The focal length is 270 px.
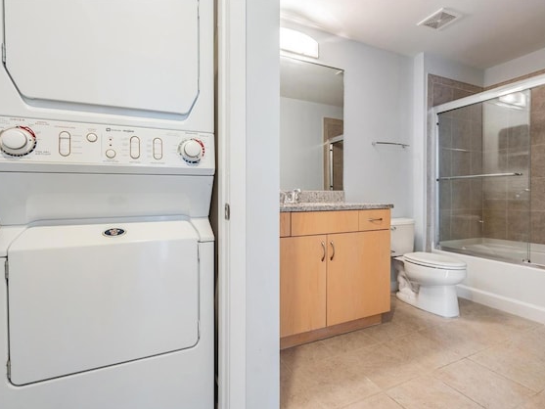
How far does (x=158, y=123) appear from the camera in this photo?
86 cm

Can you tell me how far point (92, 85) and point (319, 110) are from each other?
1855 millimetres

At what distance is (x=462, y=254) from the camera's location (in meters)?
2.59

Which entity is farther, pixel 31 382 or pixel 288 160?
pixel 288 160

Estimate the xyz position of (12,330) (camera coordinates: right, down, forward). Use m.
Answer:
(-0.69, 0.33, 0.71)

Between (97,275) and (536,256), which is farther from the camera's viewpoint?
(536,256)

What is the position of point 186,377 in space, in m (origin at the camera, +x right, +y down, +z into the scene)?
(-0.28, 0.56, 0.88)

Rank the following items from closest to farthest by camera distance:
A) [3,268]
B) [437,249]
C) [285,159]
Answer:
[3,268]
[285,159]
[437,249]

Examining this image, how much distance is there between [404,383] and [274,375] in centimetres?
81

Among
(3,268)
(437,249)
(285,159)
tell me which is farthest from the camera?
(437,249)

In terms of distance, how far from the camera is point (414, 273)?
2.16 m

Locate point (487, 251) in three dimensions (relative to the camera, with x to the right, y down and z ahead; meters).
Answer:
(2.01, 0.44, 2.57)

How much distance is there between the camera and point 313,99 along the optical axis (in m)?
2.29

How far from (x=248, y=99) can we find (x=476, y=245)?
9.80ft

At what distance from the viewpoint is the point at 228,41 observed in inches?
34.1

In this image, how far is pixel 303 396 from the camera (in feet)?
4.14

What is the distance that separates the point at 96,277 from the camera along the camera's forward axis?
78cm

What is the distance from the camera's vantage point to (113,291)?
799 mm

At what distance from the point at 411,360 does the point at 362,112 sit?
200cm

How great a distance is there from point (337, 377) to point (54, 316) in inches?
50.4

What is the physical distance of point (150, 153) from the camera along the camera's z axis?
84cm

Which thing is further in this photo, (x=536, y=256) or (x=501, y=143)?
(x=501, y=143)

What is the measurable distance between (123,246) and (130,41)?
61cm
